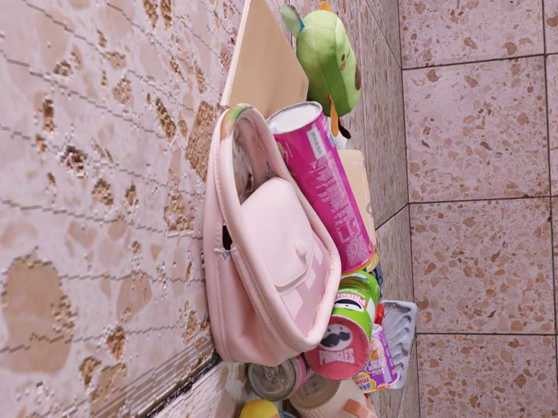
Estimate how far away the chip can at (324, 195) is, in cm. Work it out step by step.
Edges: (291, 105), (367, 271)
True size across the line of sight ≈ 21.8 cm
Apparent size = √((367 - 291)² + (271 - 105)²) = 183 px
Focal length ≈ 550 px
Distance from the camera = focal length × true size / apparent size = 550 × 21.8 / 183 = 65.5 cm
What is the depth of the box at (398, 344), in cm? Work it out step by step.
Edges: (399, 301), (397, 389)
True size across the line of sight ≈ 17.8 cm
Apparent size = √((399 - 397)² + (389 - 301)²) = 88 px
Distance from the camera = focal length × true size / apparent size = 550 × 17.8 / 88 = 111.2 cm
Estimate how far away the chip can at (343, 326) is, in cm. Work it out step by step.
Edges: (373, 276), (324, 377)
True size across the line of sight ≈ 14.0 cm
Apparent size = √((373 - 324)² + (377 - 276)²) = 112 px
Distance from the camera = focal length × true size / apparent size = 550 × 14.0 / 112 = 68.8 cm
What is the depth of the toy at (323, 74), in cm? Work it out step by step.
Edges: (310, 12), (350, 138)
True size across the line of sight ≈ 20.1 cm
Apparent size = √((350 - 310)² + (138 - 12)²) = 132 px
Distance from the camera = focal length × true size / apparent size = 550 × 20.1 / 132 = 83.8 cm
